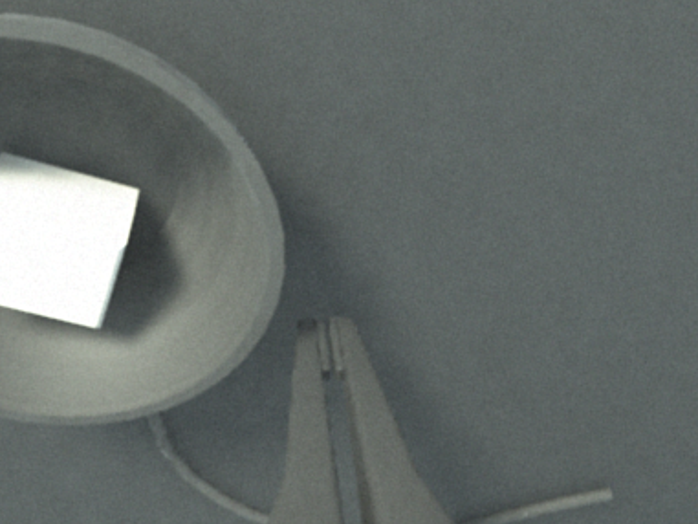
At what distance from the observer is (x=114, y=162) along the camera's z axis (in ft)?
0.482

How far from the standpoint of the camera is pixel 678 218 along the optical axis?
0.184 m

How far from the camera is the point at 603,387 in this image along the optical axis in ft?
0.727

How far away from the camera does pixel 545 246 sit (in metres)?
0.184

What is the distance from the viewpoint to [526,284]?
7.55 inches

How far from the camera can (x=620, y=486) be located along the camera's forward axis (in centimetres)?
25.5

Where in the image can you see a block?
(44,240)
